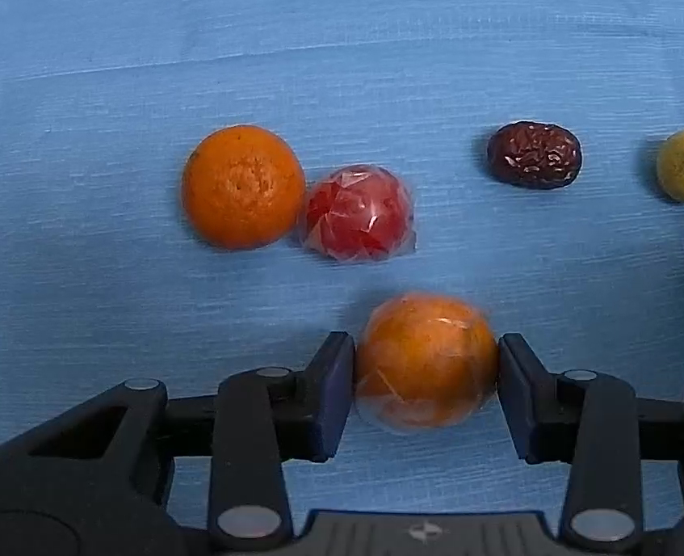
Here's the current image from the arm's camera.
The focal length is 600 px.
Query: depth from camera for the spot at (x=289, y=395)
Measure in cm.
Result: The spot at (x=289, y=395) sits about 11.3 centimeters away.
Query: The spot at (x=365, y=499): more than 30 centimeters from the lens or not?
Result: no
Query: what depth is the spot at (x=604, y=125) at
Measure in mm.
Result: The camera is 205 millimeters from the spot at (x=604, y=125).
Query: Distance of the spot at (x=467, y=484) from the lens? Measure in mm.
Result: The camera is 169 millimeters from the spot at (x=467, y=484).
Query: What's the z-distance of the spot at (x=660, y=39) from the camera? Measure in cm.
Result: Maybe 21.5 centimeters.
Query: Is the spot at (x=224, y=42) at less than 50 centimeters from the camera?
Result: yes
